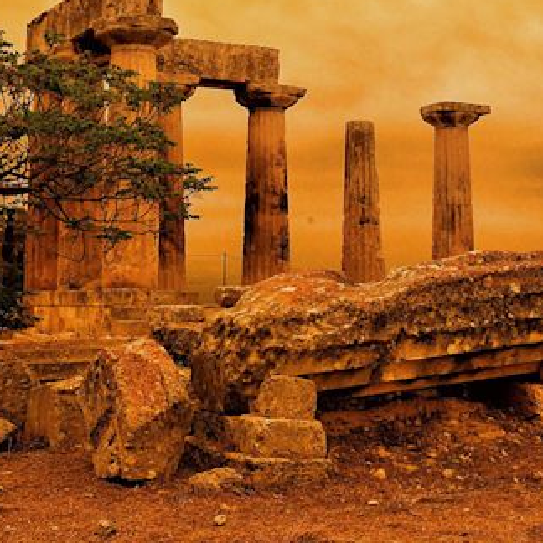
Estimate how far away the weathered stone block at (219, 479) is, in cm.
746.1
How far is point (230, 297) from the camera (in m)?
11.96
